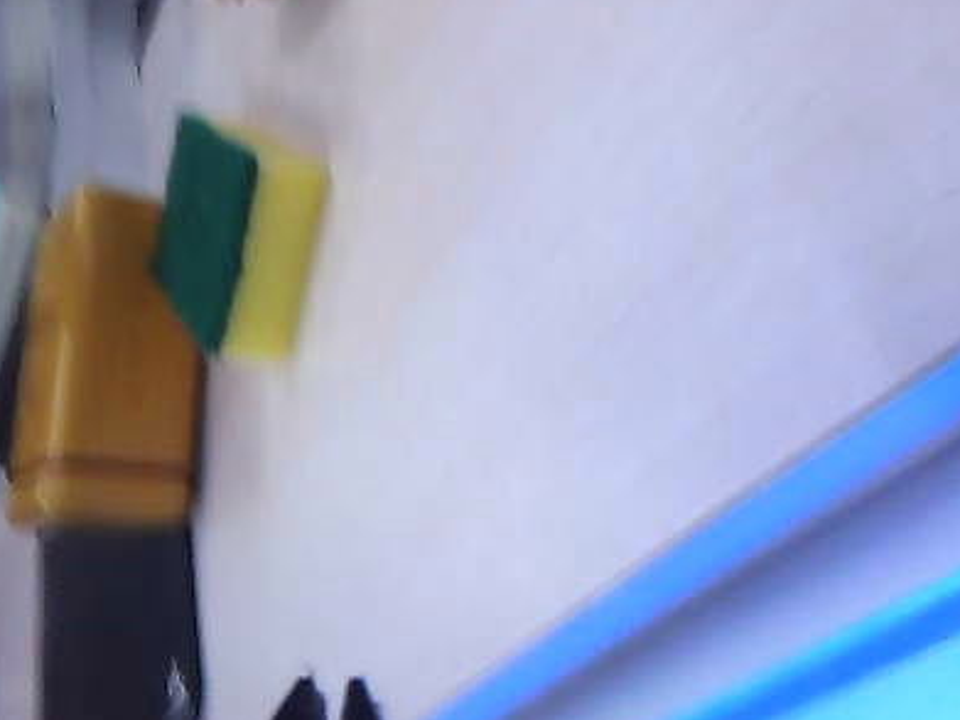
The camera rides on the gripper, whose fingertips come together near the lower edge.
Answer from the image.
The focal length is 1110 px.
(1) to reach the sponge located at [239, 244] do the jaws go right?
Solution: no
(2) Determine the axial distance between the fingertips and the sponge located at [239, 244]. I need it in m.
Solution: Still 0.259 meters.
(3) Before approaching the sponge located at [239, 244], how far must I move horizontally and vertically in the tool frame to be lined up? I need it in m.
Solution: It's 0.061 meters left and 0.110 meters down in the gripper's frame.
